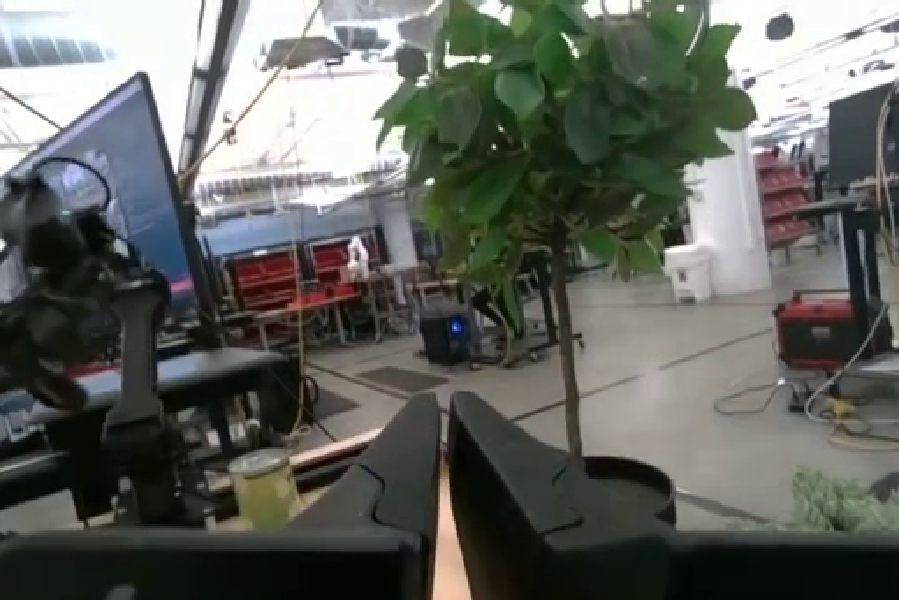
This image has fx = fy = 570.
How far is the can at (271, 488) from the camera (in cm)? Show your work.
Real size ~ 6.3 cm
Edge pixels: (237, 497), (295, 483)
Size in the image = sqrt((295 - 237)**2 + (497 - 483)**2) = 60 px
Depth = focal length * real size / size in the image = 570 * 6.3 / 60 = 59.9 cm
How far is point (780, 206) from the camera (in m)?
5.03
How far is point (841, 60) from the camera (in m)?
3.91
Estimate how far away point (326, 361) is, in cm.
603.2
